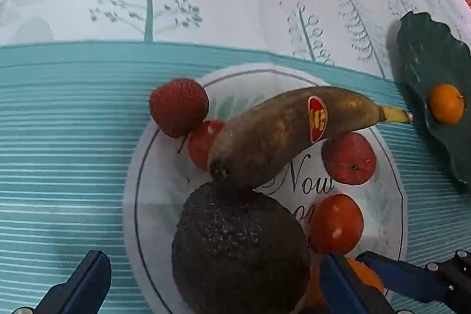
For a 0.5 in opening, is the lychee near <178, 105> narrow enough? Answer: No
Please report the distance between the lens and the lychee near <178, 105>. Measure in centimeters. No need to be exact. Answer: 15 cm
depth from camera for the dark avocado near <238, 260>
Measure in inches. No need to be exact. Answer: 4 in
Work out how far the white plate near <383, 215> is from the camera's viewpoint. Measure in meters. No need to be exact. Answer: 0.19 m
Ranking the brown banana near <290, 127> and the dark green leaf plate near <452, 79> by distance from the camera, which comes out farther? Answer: The dark green leaf plate
